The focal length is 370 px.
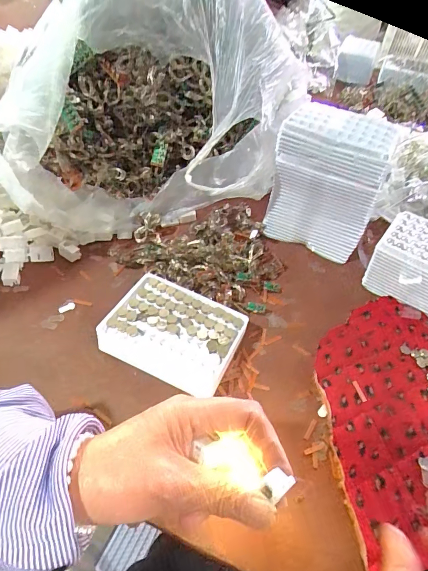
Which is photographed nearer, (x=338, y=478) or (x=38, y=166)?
(x=338, y=478)

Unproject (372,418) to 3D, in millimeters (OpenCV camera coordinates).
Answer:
(153, 129, 357)

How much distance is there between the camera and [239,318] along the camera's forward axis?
39.3 centimetres

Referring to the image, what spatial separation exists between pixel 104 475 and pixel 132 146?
1.508 ft

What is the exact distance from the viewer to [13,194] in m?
0.37

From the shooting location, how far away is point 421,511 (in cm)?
30.6

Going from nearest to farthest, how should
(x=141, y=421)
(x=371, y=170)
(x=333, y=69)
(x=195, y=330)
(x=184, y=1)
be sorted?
(x=141, y=421)
(x=195, y=330)
(x=371, y=170)
(x=184, y=1)
(x=333, y=69)

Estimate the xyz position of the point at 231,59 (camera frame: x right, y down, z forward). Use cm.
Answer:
(2.2, -28.5, 46.5)

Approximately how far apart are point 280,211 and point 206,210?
0.11 m

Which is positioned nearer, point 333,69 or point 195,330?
point 195,330

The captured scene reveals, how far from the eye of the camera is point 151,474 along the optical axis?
0.677 ft

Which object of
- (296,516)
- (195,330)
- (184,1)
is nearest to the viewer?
(296,516)

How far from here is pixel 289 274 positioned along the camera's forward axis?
49.1 cm

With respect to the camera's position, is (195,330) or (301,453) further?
(195,330)

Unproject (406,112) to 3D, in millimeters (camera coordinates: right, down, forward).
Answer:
(442, -399, 847)

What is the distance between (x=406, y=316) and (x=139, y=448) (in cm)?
36.5

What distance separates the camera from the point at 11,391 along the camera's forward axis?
272 mm

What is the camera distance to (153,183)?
1.872ft

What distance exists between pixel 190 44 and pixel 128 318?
365mm

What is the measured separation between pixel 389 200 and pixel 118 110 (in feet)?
1.50

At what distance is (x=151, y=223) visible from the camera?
0.50m

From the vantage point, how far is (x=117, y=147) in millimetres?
520

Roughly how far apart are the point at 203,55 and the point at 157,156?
0.15m
